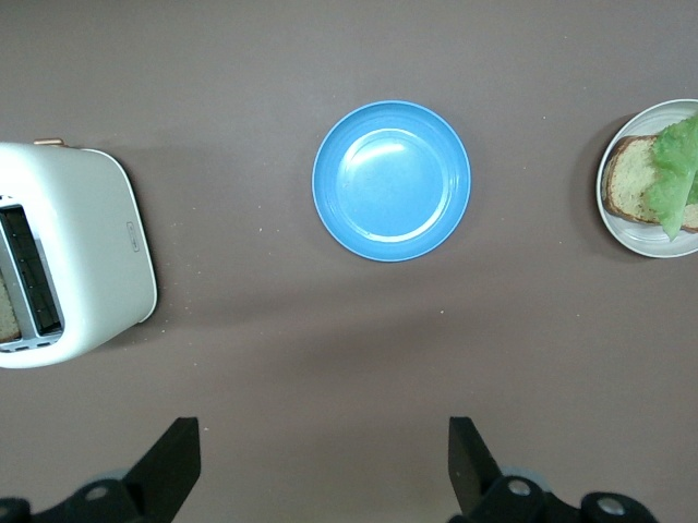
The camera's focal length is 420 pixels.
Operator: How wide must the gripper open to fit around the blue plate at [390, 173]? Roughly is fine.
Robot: Looks like 20 cm.
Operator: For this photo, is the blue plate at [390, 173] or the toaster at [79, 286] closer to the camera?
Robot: The toaster.
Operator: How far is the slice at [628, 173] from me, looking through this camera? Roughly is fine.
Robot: 53 cm or so.
